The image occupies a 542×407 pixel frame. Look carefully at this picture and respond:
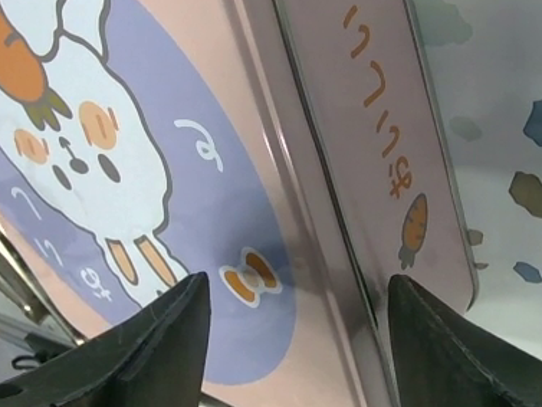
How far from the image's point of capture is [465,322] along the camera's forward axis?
0.105 m

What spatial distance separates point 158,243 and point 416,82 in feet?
0.283

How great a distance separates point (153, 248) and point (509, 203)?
10.8cm

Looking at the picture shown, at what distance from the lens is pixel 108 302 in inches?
8.77

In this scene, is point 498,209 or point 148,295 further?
point 148,295

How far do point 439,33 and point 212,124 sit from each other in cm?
6.8

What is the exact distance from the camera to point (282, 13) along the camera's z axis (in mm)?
110

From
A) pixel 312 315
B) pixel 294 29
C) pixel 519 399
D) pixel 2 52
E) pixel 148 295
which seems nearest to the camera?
pixel 519 399

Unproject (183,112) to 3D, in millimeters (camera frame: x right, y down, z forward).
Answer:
(-19, -20, 128)

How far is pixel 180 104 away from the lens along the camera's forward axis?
126 millimetres

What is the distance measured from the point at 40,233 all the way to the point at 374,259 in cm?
14.3

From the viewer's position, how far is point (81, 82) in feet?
0.478

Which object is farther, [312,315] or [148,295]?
[148,295]

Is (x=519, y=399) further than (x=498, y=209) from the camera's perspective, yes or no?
No

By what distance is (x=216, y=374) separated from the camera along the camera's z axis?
0.194m

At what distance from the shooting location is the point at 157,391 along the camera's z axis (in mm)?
97

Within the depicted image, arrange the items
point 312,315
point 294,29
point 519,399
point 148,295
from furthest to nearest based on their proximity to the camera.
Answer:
point 148,295
point 312,315
point 294,29
point 519,399

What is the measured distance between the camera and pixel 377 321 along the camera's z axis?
142 mm

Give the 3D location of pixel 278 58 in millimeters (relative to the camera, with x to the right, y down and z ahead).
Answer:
(2, -28, 111)

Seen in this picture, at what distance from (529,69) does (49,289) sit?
217mm

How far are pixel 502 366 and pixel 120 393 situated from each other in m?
0.056

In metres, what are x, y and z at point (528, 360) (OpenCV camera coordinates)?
(0.041, 0.025, 0.086)

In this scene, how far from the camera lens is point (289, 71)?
114 mm
